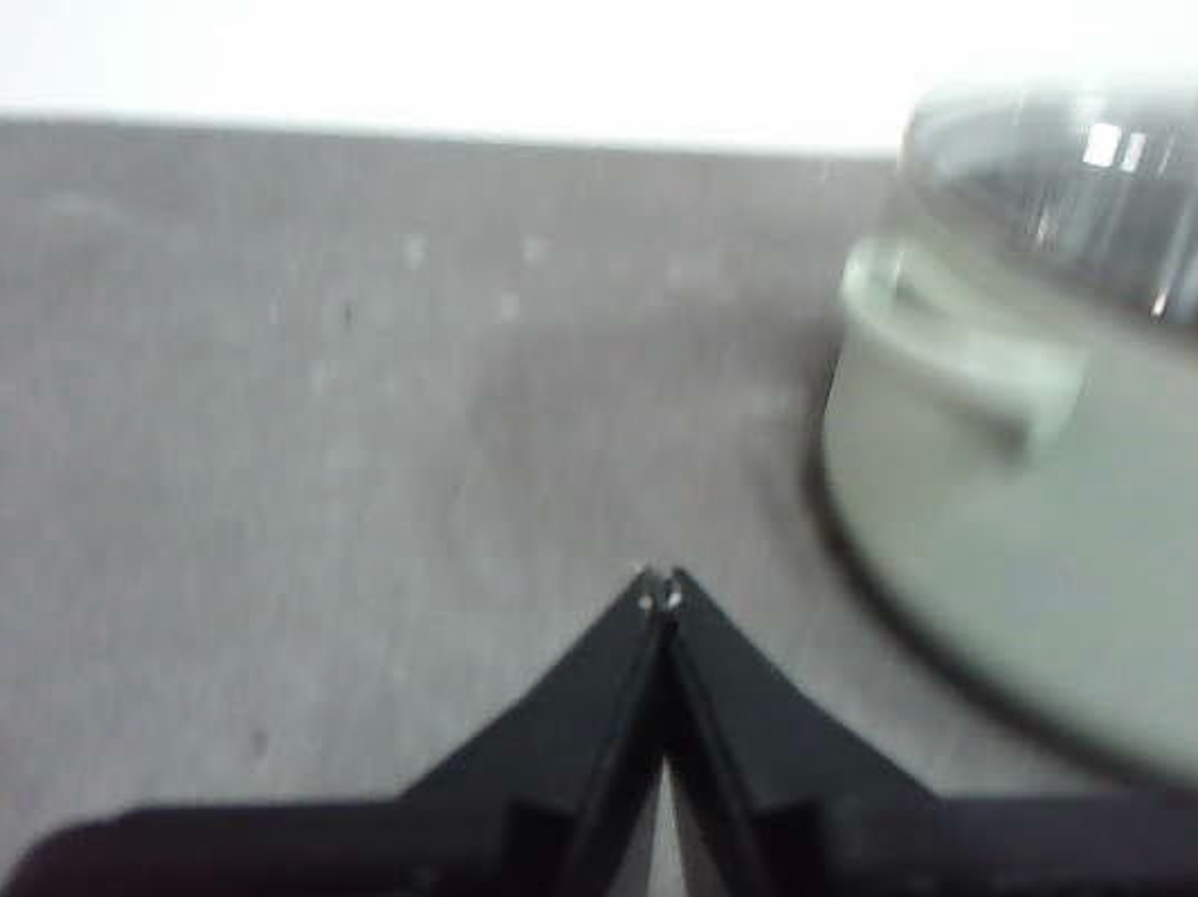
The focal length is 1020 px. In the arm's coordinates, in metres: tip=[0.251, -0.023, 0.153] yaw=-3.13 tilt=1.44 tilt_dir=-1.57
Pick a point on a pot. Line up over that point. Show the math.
Pot: at (1095, 533)
Spot straight below the gripper: below the image
Error right in the image ≈ 0.117 m
Error up in the image ≈ 0.109 m
Image right, in the arm's axes = (cos(yaw), sin(yaw)) = (cos(-3.13), sin(-3.13)) = (-1.000, -0.012)
Image up, in the arm's axes = (-sin(yaw), cos(yaw)) = (0.012, -1.000)
Move = error right × image right + error up × image up = 0.117 × (-1.000, -0.012) + 0.109 × (0.012, -1.000) = (-0.116, -0.110) m
Goal = tip + move = (0.251, -0.023) + (-0.116, -0.110) = (0.135, -0.133) m
Distance to move = √((-0.116)² + (-0.110)²) = 0.160 m
Lined up before moving (within 0.02 m)? 0.160 ≥ 0.02, so no
